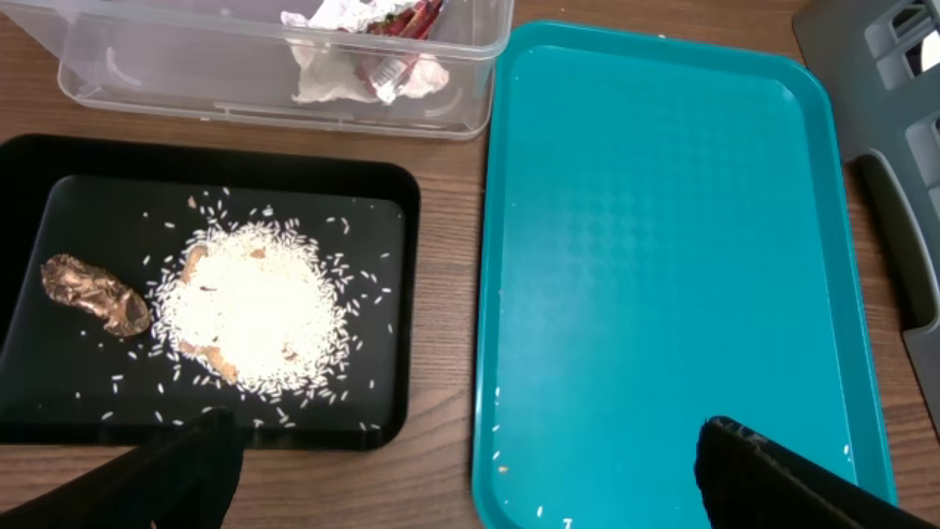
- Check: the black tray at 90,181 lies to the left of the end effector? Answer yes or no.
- yes
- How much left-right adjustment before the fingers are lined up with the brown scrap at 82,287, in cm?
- It's 24.1 cm left.
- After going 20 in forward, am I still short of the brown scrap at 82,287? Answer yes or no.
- no
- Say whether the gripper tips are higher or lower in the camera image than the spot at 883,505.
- The gripper tips are higher in the camera image.
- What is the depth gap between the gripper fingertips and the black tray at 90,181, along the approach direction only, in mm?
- It's 253 mm.
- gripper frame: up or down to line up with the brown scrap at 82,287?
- It's down in the gripper's frame.
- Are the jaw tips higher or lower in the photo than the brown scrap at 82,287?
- In the photo, the jaw tips appear lower than the brown scrap at 82,287.
